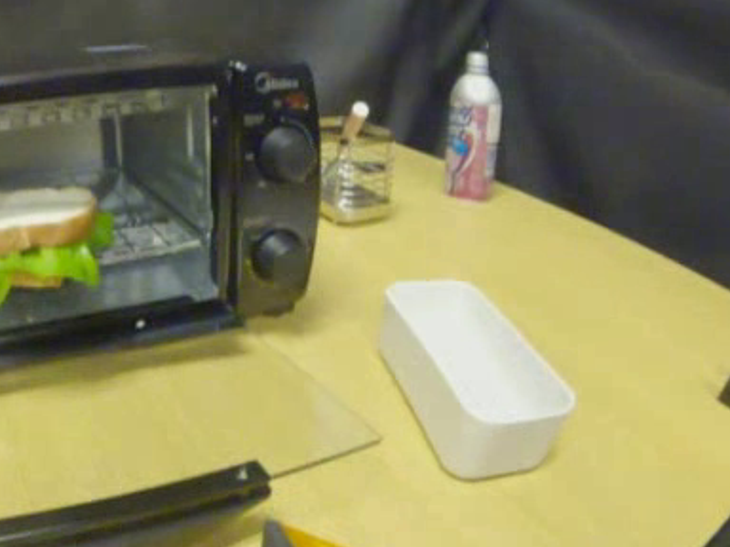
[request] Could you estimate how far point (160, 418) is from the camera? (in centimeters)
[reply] 31.6
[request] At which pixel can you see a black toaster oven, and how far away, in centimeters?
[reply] (16, 217), 29.9 cm
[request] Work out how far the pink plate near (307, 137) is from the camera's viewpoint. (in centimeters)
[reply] pink plate not found
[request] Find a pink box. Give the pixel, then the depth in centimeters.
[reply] not in frame
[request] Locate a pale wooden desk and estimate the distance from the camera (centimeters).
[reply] (586, 502), 30.5 cm
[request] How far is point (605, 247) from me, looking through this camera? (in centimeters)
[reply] 67.5
